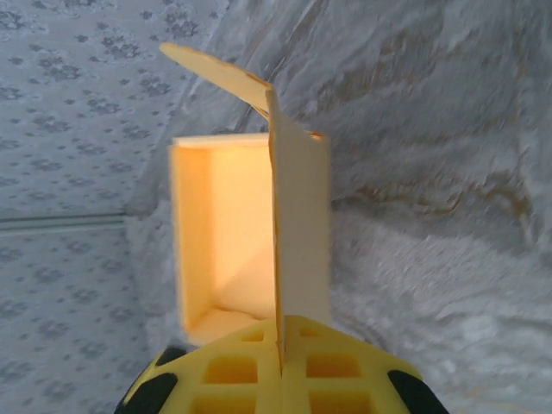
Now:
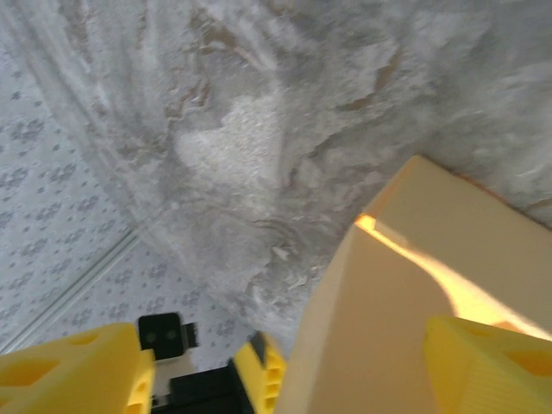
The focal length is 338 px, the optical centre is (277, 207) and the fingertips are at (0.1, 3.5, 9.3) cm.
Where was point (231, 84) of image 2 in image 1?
[479, 226]
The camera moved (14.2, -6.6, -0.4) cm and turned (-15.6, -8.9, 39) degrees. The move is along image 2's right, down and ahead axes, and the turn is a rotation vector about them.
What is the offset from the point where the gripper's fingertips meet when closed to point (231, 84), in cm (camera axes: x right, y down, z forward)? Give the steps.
Same point in image 1: (479, 226)
Lens distortion: small
With the camera's turn undone = (479, 226) rotated by (15.6, 8.9, -39) degrees = (501, -44)
Parallax in x = 501 − 231 = 270 px
Pixels from centre = 501 − 277 = 224 px
Depth = (focal length × move right − pixels from centre × move ahead) ÷ parallax = (338 × 14.2 − 224 × (-0.4)) ÷ 270 = (4799.6 − (-89.6)) ÷ 270 = 4889.2 ÷ 270 = 18.1 cm
Right of the camera = (x − centre x) × depth ÷ focal length = (231 − 277) × 18.1 ÷ 338 = -2.5 cm
Down from the camera = (y − centre y) × depth ÷ focal length = (84 − 207) × 18.1 ÷ 338 = -6.6 cm
From the fingertips = (right, down, depth) − fingertips = (-2.5, -6.6, 18.1) − (0.1, 3.5, 9.3) = (-2.6, -10.1, 8.8) cm
Between the fingers? no
